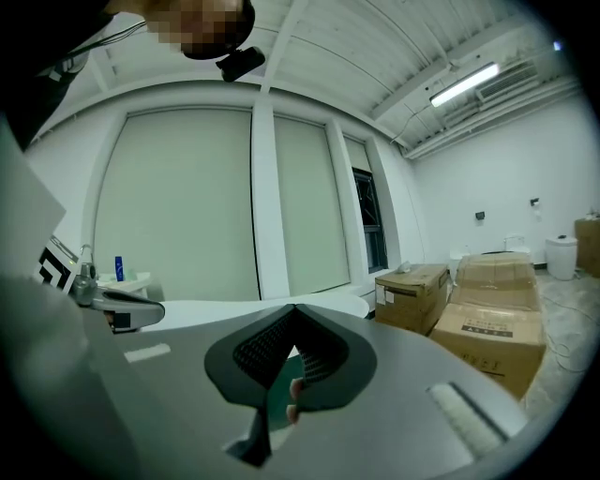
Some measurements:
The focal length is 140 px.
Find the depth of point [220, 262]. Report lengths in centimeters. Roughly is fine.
About 104 cm from the camera.
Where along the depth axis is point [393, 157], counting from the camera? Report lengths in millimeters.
About 1948 mm.
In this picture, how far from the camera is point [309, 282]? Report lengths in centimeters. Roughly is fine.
It's roughly 128 cm from the lens.
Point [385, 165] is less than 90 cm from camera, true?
No.
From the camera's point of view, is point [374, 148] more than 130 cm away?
Yes.
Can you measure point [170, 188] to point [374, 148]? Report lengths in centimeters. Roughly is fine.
About 261 cm.
